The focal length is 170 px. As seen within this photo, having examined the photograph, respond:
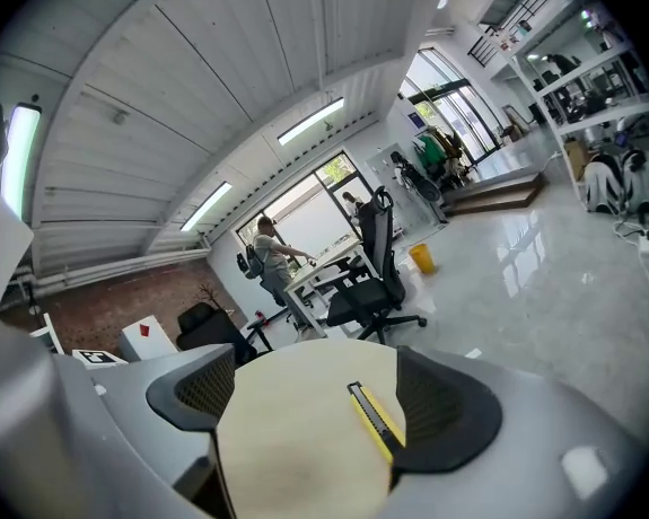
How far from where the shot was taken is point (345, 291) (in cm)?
101.1

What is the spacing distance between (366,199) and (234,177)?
2.966 meters

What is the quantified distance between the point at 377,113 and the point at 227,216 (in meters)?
4.570

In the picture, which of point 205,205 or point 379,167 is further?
point 379,167

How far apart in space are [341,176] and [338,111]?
1.508 m

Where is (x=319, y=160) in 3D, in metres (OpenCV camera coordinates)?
(-0.084, -2.408, 3.831)

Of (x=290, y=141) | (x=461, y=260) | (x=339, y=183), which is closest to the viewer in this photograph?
(x=461, y=260)

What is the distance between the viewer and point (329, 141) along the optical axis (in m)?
3.617

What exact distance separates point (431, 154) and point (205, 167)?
4.492 metres

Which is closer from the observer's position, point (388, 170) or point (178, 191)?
point (178, 191)

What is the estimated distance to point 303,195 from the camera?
13.483 feet

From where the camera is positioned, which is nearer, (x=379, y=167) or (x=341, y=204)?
(x=379, y=167)

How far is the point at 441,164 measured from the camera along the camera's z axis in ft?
10.654

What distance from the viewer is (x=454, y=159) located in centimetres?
322.7

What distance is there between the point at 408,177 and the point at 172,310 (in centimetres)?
502.5

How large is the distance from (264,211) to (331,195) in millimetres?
1747

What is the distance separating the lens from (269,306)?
162.56 inches

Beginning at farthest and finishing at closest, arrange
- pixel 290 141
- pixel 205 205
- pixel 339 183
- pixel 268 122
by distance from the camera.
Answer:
1. pixel 339 183
2. pixel 290 141
3. pixel 205 205
4. pixel 268 122

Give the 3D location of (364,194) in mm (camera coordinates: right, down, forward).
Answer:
(974, -1583, 4000)

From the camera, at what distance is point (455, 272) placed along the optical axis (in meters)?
1.499

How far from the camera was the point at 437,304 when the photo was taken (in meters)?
1.299

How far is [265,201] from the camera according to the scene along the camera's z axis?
400.7cm

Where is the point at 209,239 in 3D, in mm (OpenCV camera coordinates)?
(-3044, -542, 3942)
